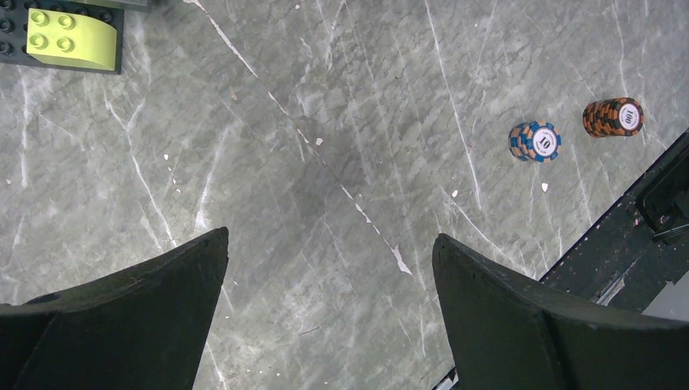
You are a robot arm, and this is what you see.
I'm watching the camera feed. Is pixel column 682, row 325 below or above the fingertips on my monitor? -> below
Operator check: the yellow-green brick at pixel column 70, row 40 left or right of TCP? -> left
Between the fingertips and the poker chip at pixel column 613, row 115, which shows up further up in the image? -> the poker chip at pixel column 613, row 115
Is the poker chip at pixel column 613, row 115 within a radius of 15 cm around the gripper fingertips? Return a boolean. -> false
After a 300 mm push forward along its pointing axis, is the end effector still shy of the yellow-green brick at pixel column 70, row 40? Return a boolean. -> false
